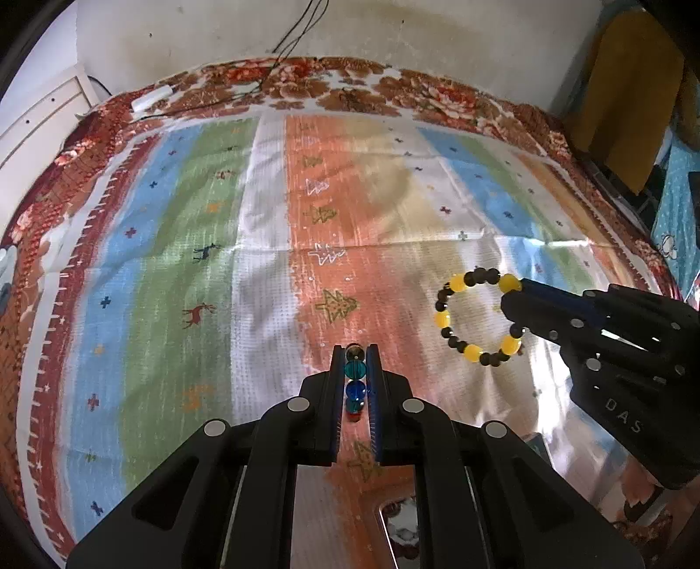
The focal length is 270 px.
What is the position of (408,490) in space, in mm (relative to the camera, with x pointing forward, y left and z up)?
(175, -45, -168)

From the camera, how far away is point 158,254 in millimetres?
258

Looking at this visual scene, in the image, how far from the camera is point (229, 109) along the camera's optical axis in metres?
0.499

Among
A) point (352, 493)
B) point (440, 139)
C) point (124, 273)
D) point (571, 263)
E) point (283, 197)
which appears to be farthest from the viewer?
point (440, 139)

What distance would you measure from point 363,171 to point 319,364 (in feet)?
1.032

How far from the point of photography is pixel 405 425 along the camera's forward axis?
0.237 feet

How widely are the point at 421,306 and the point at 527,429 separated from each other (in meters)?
0.180

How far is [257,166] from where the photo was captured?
1.234ft

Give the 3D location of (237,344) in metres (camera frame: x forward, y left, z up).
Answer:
(0.221, 0.105, -0.049)

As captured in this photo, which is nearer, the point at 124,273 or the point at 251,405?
the point at 251,405

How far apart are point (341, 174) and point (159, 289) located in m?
0.305

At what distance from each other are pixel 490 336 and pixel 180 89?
98.8cm

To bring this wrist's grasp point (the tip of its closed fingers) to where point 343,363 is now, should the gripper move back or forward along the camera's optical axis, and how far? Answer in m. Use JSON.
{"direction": "back", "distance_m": 0.022}

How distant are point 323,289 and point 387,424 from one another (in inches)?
8.24

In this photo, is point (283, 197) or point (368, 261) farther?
point (283, 197)

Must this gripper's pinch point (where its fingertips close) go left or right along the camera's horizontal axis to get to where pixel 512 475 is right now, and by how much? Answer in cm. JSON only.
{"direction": "right", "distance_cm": 3.9}

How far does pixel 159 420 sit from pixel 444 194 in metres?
0.478

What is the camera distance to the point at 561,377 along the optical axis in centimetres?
25.0

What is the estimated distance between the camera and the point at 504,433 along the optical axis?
0.061 meters

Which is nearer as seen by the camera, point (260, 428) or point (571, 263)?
point (260, 428)

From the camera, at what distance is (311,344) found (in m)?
0.238

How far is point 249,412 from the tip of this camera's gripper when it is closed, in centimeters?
12.2

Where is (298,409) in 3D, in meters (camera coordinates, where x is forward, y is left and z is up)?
(0.075, 0.017, -0.037)

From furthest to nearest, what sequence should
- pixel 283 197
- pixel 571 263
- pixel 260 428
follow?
pixel 571 263
pixel 283 197
pixel 260 428

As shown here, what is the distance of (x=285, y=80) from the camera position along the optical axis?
594 mm

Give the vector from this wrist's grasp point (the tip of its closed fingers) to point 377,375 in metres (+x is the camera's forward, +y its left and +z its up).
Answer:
(-0.035, -0.009, 0.003)

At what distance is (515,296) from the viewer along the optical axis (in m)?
0.127
